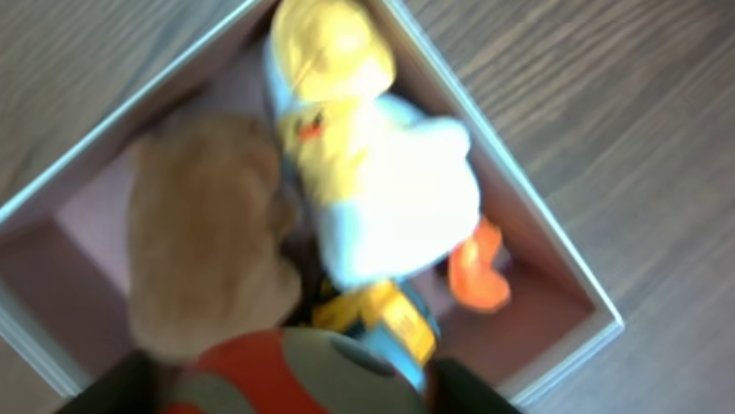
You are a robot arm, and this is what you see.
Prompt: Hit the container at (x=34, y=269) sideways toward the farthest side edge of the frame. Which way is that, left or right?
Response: Right

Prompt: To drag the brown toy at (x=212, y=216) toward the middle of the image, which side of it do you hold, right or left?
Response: Right

